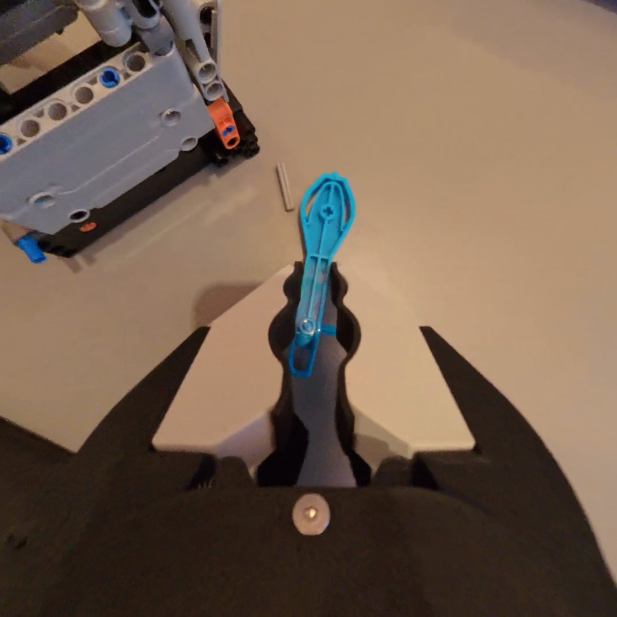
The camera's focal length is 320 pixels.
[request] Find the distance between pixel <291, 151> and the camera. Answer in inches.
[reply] 6.1 inches
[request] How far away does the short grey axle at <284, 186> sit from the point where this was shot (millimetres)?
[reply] 153 millimetres
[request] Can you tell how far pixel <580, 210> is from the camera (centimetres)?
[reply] 15.9 centimetres
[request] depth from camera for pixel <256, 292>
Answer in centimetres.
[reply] 10.9 centimetres
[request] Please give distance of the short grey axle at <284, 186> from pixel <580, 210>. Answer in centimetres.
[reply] 15.3 centimetres
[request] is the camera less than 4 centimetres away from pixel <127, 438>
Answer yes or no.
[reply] no
